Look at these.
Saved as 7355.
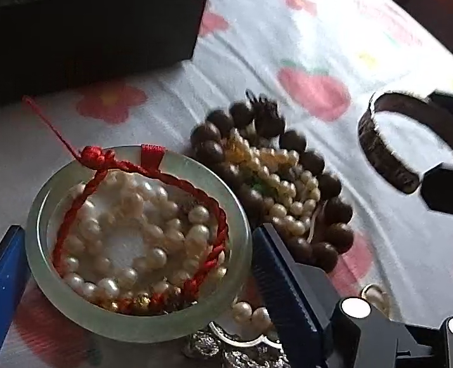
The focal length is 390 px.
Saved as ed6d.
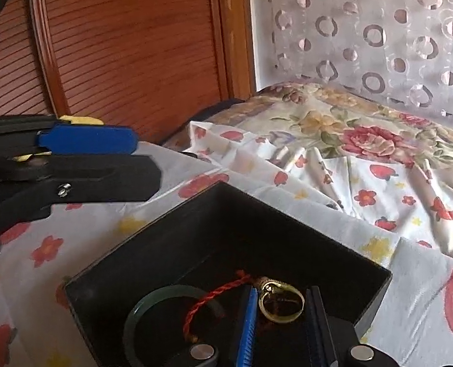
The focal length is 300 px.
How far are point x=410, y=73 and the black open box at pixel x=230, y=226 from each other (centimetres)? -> 180.3 centimetres
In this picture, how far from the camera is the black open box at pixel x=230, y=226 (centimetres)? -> 19.9 centimetres
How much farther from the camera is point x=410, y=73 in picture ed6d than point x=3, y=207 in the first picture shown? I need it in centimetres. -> 131.8 centimetres
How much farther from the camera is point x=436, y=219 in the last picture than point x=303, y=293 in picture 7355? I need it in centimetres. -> 44.2 centimetres
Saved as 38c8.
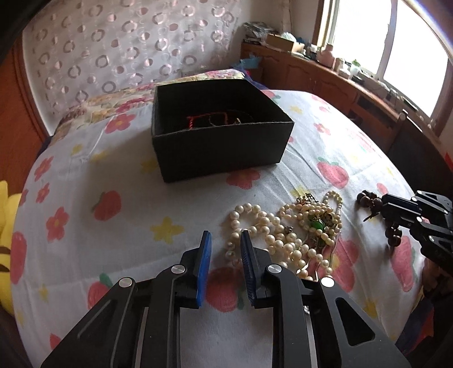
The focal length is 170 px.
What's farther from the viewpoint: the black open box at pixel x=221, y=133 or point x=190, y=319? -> the black open box at pixel x=221, y=133
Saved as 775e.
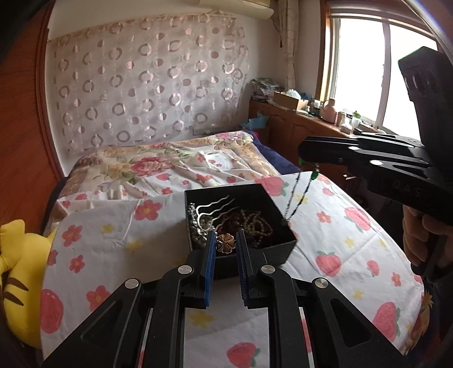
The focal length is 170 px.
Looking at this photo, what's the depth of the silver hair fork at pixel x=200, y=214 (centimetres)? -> 23.6 centimetres
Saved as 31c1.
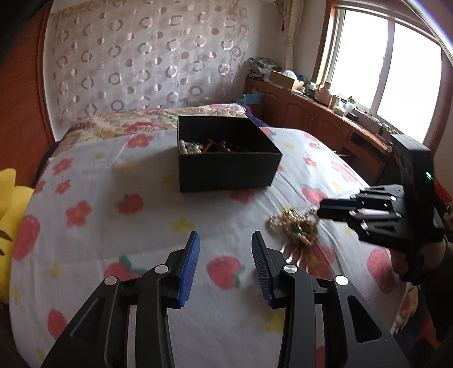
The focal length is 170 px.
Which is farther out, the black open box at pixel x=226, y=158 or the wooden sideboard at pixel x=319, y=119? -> the wooden sideboard
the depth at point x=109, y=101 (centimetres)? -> 138.4 centimetres
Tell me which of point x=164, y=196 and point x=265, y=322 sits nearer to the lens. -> point x=265, y=322
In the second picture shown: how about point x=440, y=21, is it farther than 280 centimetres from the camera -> no
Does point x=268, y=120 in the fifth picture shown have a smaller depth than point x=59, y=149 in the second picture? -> no
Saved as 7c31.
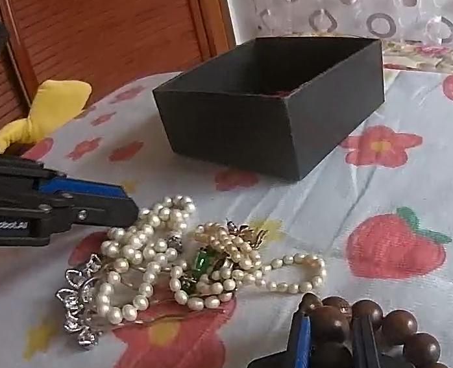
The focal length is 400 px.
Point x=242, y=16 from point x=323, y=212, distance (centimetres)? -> 233.4 centimetres
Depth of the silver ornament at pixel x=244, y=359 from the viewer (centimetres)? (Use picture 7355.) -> 12.0 centimetres
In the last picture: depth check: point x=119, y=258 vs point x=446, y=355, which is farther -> point x=119, y=258
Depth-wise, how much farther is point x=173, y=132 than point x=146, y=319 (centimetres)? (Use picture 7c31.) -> 12.1 centimetres
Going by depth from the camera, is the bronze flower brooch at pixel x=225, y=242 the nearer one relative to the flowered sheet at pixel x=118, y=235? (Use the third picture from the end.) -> yes
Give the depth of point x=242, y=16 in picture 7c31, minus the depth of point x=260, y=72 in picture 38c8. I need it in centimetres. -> 80.9 centimetres
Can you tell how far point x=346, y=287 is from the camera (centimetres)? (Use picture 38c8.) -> 11.1 centimetres
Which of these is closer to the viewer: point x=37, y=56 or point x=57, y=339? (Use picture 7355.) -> point x=57, y=339
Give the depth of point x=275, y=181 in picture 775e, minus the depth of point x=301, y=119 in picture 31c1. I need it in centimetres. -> -99.9 centimetres
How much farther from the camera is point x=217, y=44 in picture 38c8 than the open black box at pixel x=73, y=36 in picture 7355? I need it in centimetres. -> 127.7 centimetres
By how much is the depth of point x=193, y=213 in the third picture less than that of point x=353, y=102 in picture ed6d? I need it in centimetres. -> 95.8 centimetres
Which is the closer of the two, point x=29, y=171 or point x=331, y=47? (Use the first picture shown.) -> point x=29, y=171
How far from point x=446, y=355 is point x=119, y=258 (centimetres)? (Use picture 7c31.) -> 16.4 centimetres
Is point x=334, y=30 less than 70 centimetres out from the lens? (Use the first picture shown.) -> yes
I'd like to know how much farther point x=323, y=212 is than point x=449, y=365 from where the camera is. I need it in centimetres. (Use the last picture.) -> 9.4 centimetres
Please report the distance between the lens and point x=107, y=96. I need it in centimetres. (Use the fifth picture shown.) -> 132.9 centimetres
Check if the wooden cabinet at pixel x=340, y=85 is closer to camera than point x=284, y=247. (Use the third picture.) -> no
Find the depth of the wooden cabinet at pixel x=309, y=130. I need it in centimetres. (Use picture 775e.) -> 137.9 centimetres
